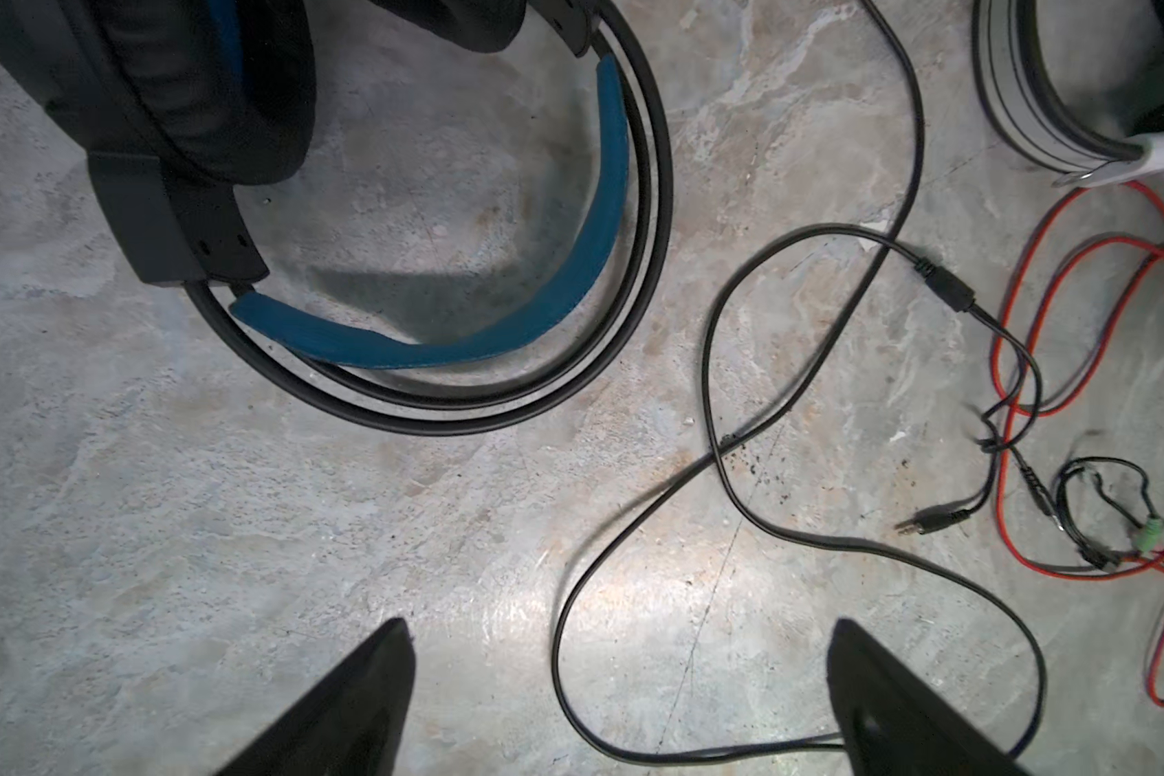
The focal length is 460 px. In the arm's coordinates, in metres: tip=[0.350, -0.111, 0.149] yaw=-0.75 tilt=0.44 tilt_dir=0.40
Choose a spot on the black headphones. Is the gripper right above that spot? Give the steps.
Black headphones: at (158, 49)
Where the gripper would land: (559, 464)
Offset right in the image ≈ -0.107 m
Offset up in the image ≈ 0.127 m
Image right, in the arm's axes = (cos(yaw), sin(yaw)) = (cos(-0.75), sin(-0.75)) = (0.732, -0.682)
Image up, in the arm's axes = (-sin(yaw), cos(yaw)) = (0.682, 0.732)
Move = offset right × image right + offset up × image up = -0.107 × (0.732, -0.682) + 0.127 × (0.682, 0.732) = (0.008, 0.166) m
Target = tip + move = (0.350, -0.111) + (0.008, 0.166) = (0.358, 0.055) m
Length of the move = √(0.008² + 0.166²) = 0.166 m
Lined up (within 0.02 m)? 0.166 ≥ 0.02, so no
